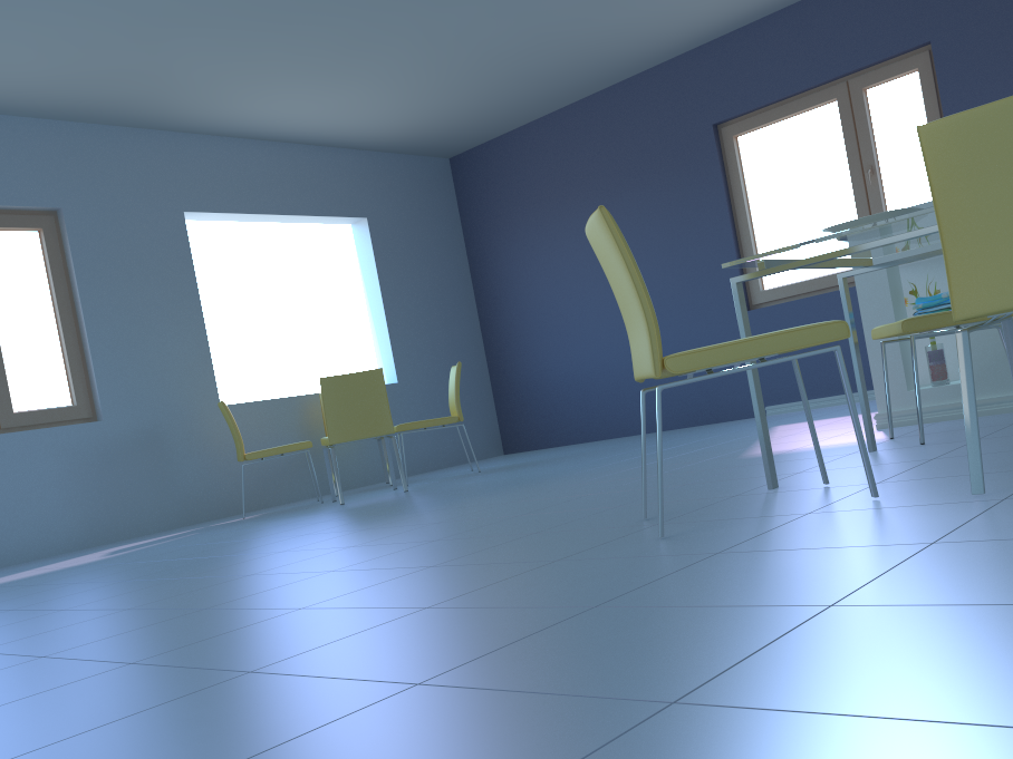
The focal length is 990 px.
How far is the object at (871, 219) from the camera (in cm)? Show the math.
Endpoints: (823, 232), (933, 205)
True size ≈ 27.2 cm
Size in pixels = √((933 - 823)² + (232 - 205)²) = 113 px
Distance from the camera = focal length · true size / size in pixels = 990 · 27.2 / 113 = 238.3 cm
